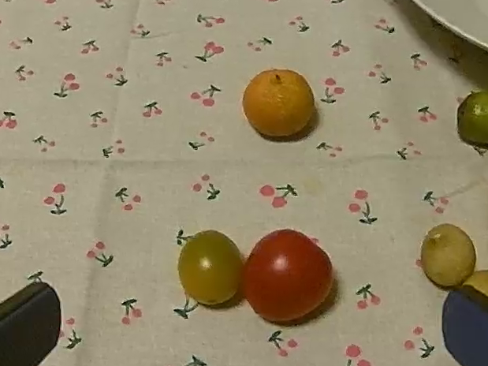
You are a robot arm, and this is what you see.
Question: If this photo were mirrored left-to-right, would the yellow-green tomato near x=209, y=266 then appear to the right of the red tomato near x=286, y=274?
Answer: yes

Question: When pixel columns are numbered from the left, which object has the smaller column index, the yellow-green tomato near x=209, y=266 or the red tomato near x=286, y=274?
Answer: the yellow-green tomato

Question: If you crop this photo a little at a time from the bottom edge, which of the small orange near x=278, y=102 or the yellow-green tomato near x=209, y=266 gets cut off first?
Answer: the yellow-green tomato

